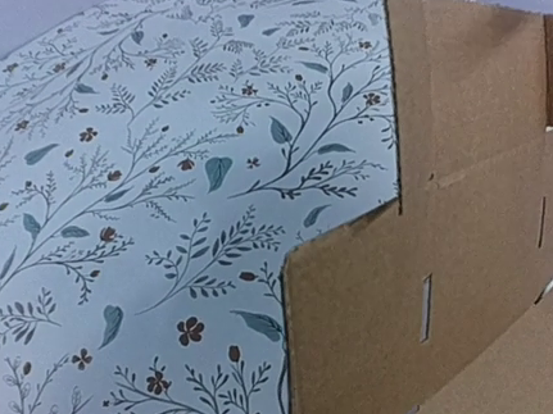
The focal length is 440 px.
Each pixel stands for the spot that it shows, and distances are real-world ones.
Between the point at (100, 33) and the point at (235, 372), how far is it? About 40.8 centimetres.
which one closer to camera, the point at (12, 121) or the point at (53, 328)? The point at (53, 328).
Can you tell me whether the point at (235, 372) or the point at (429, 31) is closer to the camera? The point at (429, 31).
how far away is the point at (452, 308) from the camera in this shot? About 15.9 centimetres.
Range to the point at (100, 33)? About 45.1 centimetres.
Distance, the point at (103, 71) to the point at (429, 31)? About 37.1 centimetres.
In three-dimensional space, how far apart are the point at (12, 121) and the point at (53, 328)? About 23.2 centimetres.
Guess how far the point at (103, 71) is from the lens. About 40.3 centimetres.
